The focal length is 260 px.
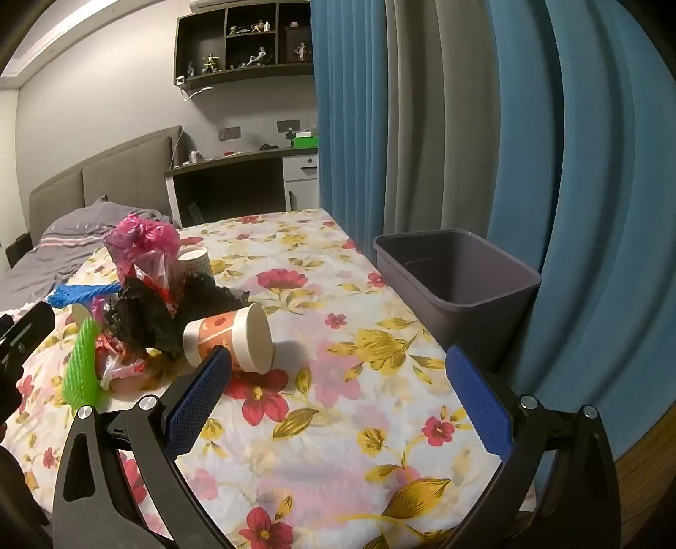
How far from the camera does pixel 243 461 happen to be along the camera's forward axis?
161 mm

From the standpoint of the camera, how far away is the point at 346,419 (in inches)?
7.99

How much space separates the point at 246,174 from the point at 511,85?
149.8 cm

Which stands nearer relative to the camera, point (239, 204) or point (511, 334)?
point (511, 334)

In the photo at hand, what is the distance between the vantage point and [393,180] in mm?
605

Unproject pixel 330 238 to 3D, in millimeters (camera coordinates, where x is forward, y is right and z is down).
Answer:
(555, -13, -81)

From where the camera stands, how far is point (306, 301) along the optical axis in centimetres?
35.8

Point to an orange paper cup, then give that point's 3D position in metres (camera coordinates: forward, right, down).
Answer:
(230, 337), at (0.215, -0.094, 0.054)

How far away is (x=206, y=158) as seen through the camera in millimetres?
1649

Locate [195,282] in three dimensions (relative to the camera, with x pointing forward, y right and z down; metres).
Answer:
(0.293, -0.175, 0.008)

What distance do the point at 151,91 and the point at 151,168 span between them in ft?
2.267

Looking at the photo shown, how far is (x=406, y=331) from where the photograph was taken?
11.82 inches

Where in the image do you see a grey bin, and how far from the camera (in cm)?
[456, 279], 52.4 cm

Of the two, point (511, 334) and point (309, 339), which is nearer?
point (309, 339)

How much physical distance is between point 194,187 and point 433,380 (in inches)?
69.78

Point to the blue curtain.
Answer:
[570, 169]

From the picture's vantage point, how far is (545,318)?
29.7 cm

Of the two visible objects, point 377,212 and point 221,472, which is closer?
point 221,472

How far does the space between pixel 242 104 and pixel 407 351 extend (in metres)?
2.008

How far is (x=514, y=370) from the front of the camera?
357mm
